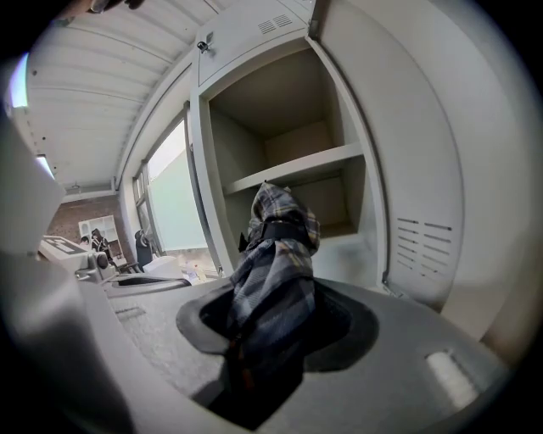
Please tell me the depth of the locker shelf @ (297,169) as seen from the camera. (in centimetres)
22.1 cm.
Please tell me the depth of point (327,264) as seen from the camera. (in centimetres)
25.4 cm.
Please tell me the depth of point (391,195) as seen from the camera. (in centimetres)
11.7 cm.
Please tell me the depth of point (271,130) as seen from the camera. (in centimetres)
47.8 cm.
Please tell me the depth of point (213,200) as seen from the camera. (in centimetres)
22.2 cm.
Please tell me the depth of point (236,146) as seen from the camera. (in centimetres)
35.2 cm.
